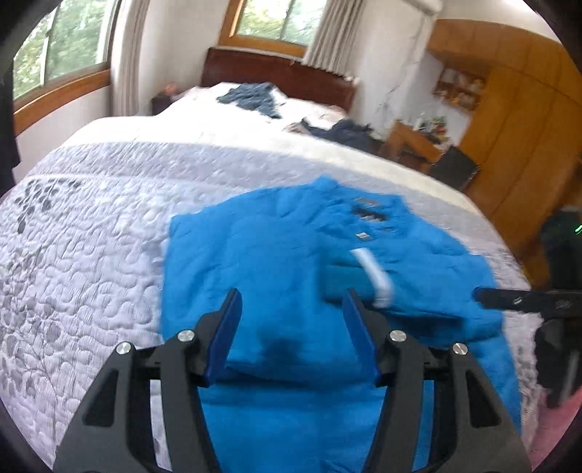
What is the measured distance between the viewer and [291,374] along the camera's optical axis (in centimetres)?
12.8

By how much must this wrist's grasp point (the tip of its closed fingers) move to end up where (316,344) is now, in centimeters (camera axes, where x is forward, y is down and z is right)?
(0.4, 3.1, 1.5)

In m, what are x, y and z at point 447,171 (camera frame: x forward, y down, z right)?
(1.560, -0.619, 1.358)

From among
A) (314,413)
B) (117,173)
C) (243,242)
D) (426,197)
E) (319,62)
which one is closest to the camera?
(314,413)

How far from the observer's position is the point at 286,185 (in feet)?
1.23

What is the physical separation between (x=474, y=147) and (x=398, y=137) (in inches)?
48.81

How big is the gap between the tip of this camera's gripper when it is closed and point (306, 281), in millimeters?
30

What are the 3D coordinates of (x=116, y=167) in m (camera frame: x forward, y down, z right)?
(0.279, -0.127, -0.300)

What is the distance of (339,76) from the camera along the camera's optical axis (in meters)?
2.02

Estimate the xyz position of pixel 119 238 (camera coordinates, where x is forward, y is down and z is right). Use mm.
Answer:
(212, -4, -209)

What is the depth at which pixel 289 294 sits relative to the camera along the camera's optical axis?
0.15m

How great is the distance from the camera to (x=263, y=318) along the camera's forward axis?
0.451 ft

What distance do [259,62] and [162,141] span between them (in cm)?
233.6

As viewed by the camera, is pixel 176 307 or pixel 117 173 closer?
pixel 176 307

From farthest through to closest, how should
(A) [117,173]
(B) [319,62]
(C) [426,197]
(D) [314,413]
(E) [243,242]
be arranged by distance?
(B) [319,62], (C) [426,197], (A) [117,173], (E) [243,242], (D) [314,413]

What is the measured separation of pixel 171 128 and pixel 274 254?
469mm

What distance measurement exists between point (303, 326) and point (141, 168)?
350 millimetres

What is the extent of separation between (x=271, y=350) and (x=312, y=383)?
4.5 cm

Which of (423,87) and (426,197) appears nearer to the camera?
(426,197)

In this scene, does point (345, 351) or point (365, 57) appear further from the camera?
point (365, 57)

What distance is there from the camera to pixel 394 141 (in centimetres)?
249.5

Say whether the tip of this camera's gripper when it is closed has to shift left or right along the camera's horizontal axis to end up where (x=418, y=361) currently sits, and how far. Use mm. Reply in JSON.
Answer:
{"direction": "right", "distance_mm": 43}

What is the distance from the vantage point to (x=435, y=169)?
168.2 cm

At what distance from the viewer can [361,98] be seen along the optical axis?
2.31 m

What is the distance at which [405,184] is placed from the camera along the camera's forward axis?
508mm

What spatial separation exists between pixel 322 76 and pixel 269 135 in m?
2.24

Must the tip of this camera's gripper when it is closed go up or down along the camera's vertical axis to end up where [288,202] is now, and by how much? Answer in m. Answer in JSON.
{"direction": "up", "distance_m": 0.085}
